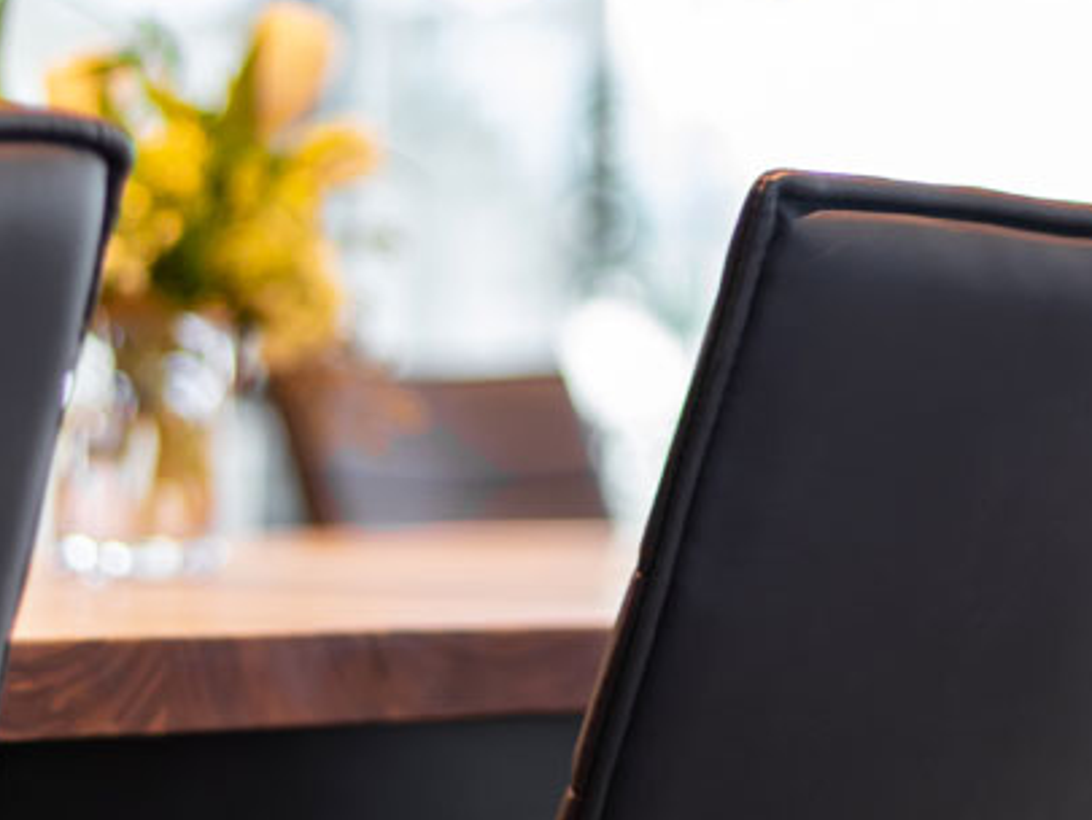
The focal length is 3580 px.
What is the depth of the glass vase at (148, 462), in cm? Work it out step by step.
Endpoints: (164, 317), (126, 577)
True size ≈ 18.6 cm
Apparent size = sqrt((164 - 126)^2 + (577 - 317)^2) = 263 px
Depth = focal length * true size / apparent size = 3580 * 18.6 / 263 = 253.2 cm
